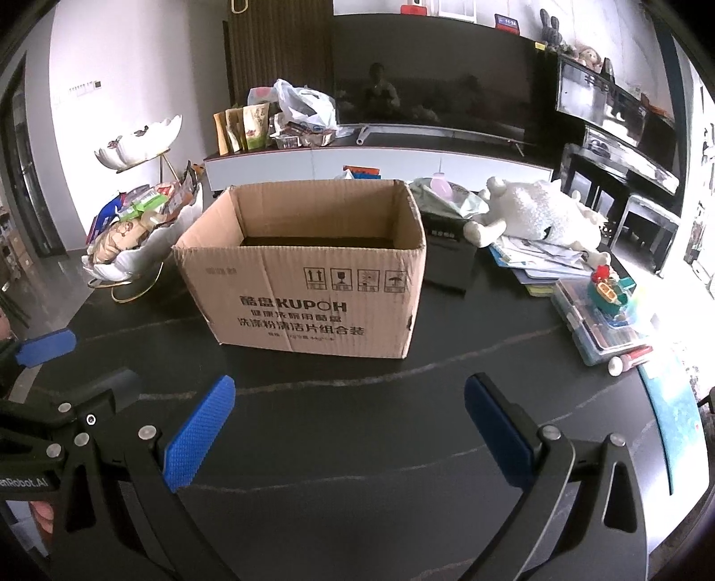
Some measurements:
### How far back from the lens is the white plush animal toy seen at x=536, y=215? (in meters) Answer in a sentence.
In this image, the depth of the white plush animal toy seen at x=536, y=215 is roughly 0.378 meters.

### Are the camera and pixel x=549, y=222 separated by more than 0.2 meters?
yes

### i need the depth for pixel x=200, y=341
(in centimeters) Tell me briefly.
The distance between the lens and pixel x=200, y=341 is 32.8 centimeters.

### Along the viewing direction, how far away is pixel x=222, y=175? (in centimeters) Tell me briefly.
Along the camera's viewing axis, pixel x=222, y=175 is 137.2 centimeters out.

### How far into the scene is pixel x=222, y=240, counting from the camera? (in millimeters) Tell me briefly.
From the lens, pixel x=222, y=240 is about 309 millimeters away.

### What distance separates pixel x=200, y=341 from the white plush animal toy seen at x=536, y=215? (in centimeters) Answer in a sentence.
The actual distance between pixel x=200, y=341 and the white plush animal toy seen at x=536, y=215 is close to 55.8 centimeters.

